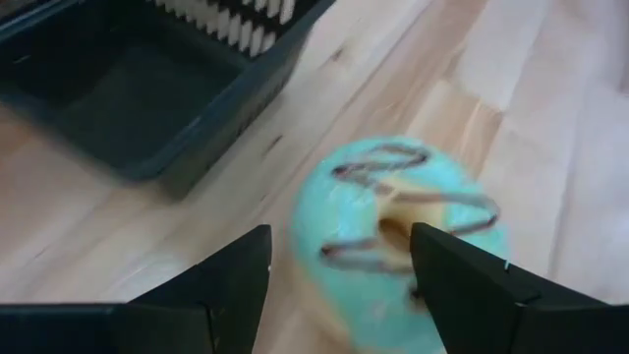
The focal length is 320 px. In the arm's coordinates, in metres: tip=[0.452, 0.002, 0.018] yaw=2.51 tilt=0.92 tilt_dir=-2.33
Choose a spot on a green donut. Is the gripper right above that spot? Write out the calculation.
Green donut: pixel (398, 236)
Going straight down, the gripper lands at: (346, 235)
Gap right in the picture ≈ 0.020 m
Gap up in the picture ≈ 0.003 m
Picture right, in the arm's axes = (cos(yaw), sin(yaw)) = (cos(2.51), sin(2.51)) = (-0.807, 0.590)
Picture up, in the arm's axes = (-sin(yaw), cos(yaw)) = (-0.590, -0.807)
Move = gap right · picture right + gap up · picture up = 0.020 · (-0.807, 0.590) + 0.003 · (-0.590, -0.807) = (-0.018, 0.009) m
New position = tip + move = (0.452, 0.002) + (-0.018, 0.009) = (0.434, 0.011) m
Distance to move = √((-0.018)² + 0.009²) = 0.02012 m
Lined up (within 0.02 m)? 0.02012 ≥ 0.02, so no
